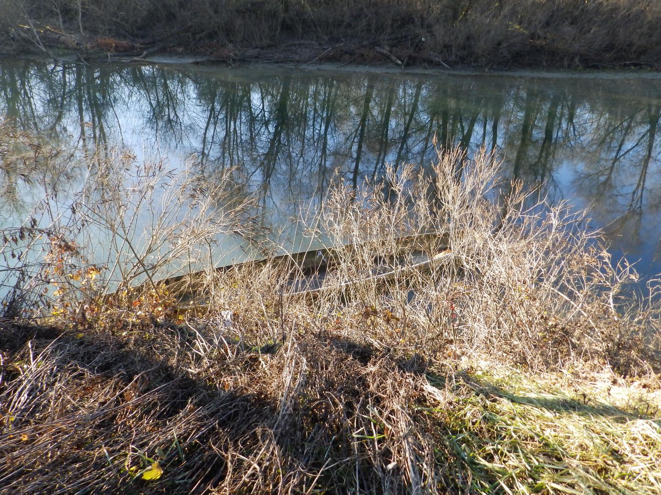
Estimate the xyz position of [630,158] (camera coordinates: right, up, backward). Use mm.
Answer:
(9475, 2801, -13789)

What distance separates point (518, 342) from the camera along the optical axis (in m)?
4.20

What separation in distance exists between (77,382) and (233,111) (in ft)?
51.0

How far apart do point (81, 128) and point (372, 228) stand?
10.8 metres

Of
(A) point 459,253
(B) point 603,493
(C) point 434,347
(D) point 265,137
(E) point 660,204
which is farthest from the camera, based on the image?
(D) point 265,137

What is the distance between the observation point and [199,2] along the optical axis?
26781mm

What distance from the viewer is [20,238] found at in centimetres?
405

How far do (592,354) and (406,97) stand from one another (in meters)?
17.3

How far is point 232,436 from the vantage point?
234cm

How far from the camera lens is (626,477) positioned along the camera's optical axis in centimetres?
216

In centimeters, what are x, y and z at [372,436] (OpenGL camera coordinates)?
(23, -103, -239)

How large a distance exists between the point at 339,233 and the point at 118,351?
13.5 feet

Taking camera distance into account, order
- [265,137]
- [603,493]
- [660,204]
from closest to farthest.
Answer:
1. [603,493]
2. [660,204]
3. [265,137]

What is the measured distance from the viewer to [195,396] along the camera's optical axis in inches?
101

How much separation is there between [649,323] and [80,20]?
89.2 feet

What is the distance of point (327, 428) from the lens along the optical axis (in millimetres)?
2439

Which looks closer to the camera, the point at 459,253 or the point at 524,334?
the point at 524,334

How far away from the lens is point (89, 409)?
2.32 metres

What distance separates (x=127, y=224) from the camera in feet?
25.4

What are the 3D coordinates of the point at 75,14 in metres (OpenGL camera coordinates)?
(-15.32, 14.05, -26.31)

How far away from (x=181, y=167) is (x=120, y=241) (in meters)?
3.41

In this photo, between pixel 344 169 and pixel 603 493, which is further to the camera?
pixel 344 169

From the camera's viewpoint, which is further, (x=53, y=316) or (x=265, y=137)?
(x=265, y=137)
